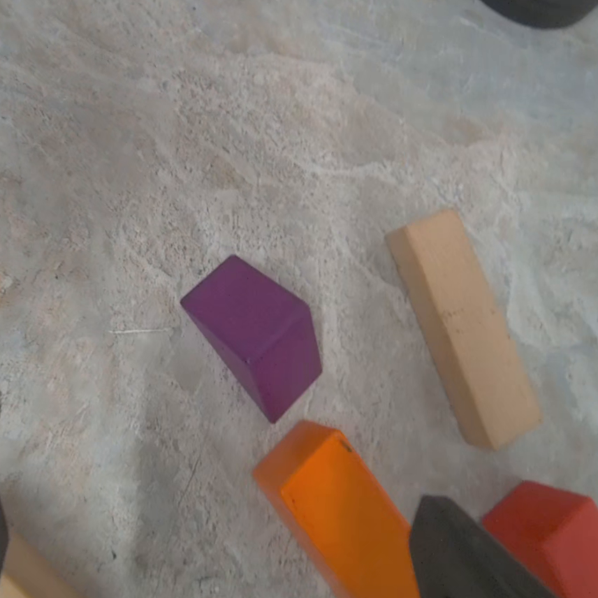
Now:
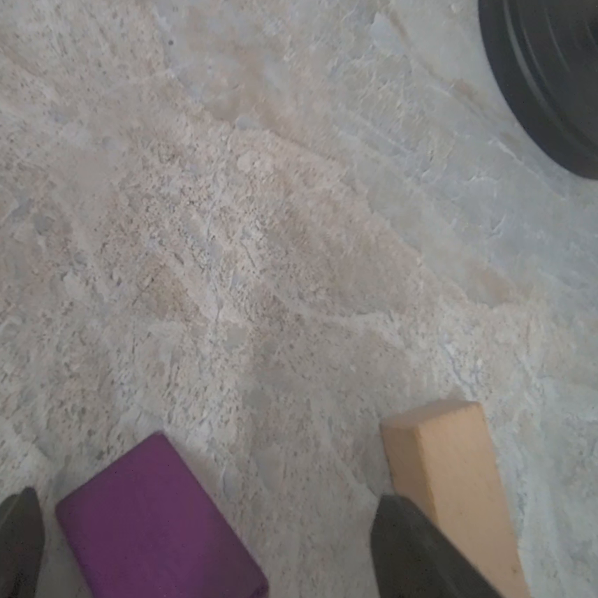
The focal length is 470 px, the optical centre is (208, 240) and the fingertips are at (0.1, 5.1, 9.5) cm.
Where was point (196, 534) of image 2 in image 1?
[263, 294]
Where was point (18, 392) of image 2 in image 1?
[145, 241]
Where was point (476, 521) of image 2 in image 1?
[458, 281]
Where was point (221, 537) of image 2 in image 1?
[278, 293]
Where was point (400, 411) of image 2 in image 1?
[399, 226]
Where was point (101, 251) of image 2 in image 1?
[176, 153]
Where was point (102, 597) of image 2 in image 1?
[213, 340]
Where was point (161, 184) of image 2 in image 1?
[205, 104]
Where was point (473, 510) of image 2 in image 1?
[456, 274]
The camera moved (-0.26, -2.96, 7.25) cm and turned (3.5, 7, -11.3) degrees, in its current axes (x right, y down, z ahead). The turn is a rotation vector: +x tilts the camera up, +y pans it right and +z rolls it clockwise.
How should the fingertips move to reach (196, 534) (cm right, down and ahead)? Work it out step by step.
Match in image 1: (263, 294)
Lens distortion: small
Without the rotation = (263, 294) rotated by (-3.5, -7, 11.3) degrees = (191, 327)
Parallax in y = 327 − 534 = -207 px
Pixels from centre = 327 − 240 = 87 px
Depth = (focal length × move down − pixels from centre × move ahead) / parallax = (470 × (-2.96) − 87 × 7.25) / (-207) = (-1391.2 − 630.75) / (-207) = -2021.95 / (-207) = 9.8 cm
Right of the camera ≈ -0.2 cm
Down from the camera ≈ 5.7 cm
Offset = (right, down, depth) − fingertips = (-0.2, 5.7, 9.8) − (0.1, 5.1, 9.5) = (-0.3, 0.6, 0.3) cm
Would closing now pinch that exact spot? yes
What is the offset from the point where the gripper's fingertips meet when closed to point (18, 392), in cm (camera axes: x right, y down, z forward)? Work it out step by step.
Match in image 1: (145, 241)
Lens distortion: small
Without the rotation = (145, 241) rotated by (-3.5, -7, 11.3) degrees = (84, 252)
Parallax in y = 252 − 392 = -140 px
Pixels from centre = 252 − 240 = 12 px
Depth = (focal length × move down − pixels from centre × move ahead) / parallax = (470 × (-2.96) − 12 × 7.25) / (-140) = (-1391.2 − 87) / (-140) = -1478.2 / (-140) = 10.6 cm
Right of the camera ≈ -4.3 cm
Down from the camera ≈ 3.2 cm
Offset = (right, down, depth) − fingertips = (-4.3, 3.2, 10.6) − (0.1, 5.1, 9.5) = (-4.4, -1.9, 1.1) cm
Would closing now pinch that exact spot? no
